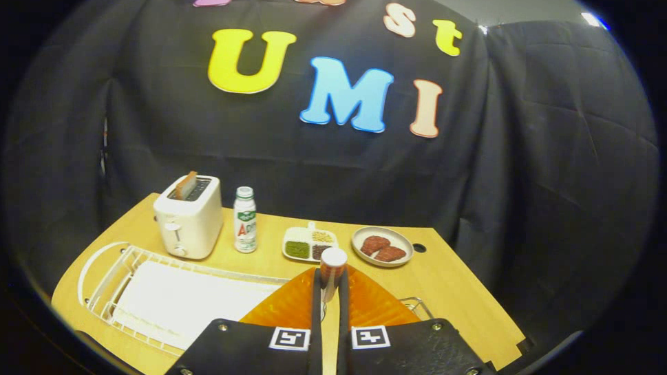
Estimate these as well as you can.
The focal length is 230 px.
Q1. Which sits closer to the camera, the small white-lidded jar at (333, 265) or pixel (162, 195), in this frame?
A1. The small white-lidded jar at (333, 265)

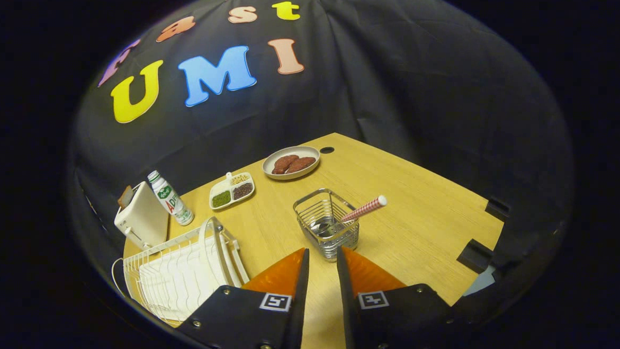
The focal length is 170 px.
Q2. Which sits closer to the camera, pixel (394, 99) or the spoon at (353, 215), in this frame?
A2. The spoon at (353, 215)

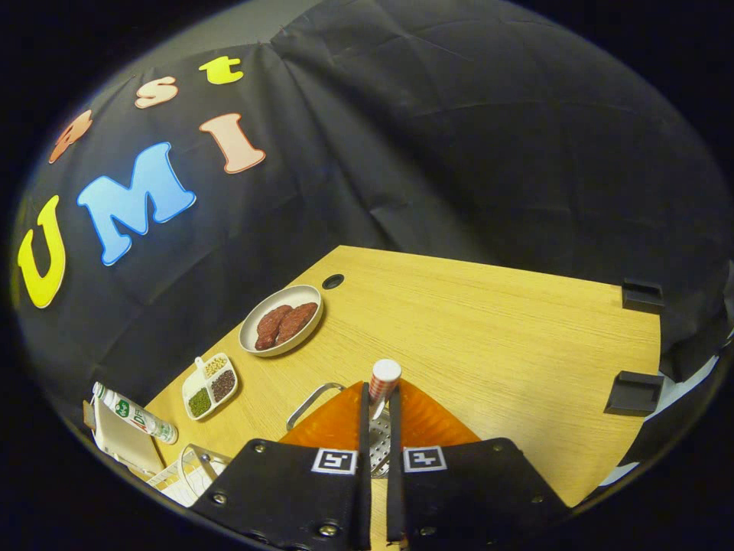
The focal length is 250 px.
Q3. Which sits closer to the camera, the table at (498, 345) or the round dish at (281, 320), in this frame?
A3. The table

